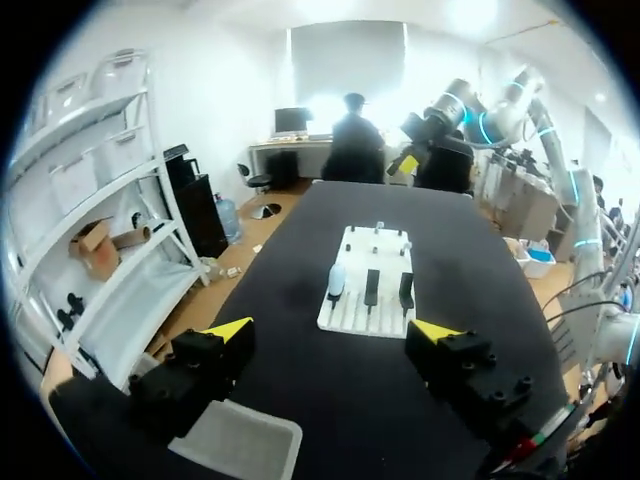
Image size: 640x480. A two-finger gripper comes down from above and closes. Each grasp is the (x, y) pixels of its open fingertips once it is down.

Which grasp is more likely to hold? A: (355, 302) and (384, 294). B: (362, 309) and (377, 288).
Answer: A

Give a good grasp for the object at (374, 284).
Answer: [[358, 295], [382, 298]]

